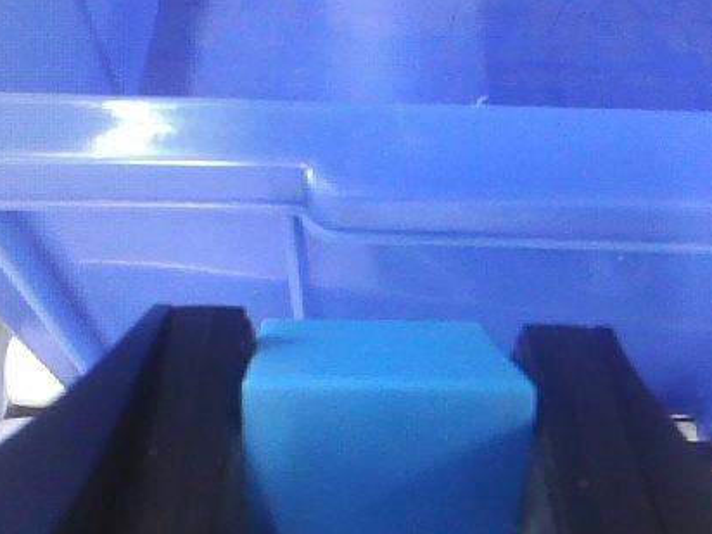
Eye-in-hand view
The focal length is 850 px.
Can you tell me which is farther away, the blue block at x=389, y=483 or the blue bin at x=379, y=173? The blue bin is the farther one.
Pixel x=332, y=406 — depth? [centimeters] I'd estimate 9.8 centimeters.
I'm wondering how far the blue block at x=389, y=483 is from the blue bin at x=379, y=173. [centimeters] Best guess: 7.3 centimeters.
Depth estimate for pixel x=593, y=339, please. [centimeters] I'd estimate 10.9 centimeters.
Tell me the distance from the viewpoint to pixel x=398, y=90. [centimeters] That's 38.3 centimeters.
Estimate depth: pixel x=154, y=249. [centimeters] That's 20.9 centimeters.
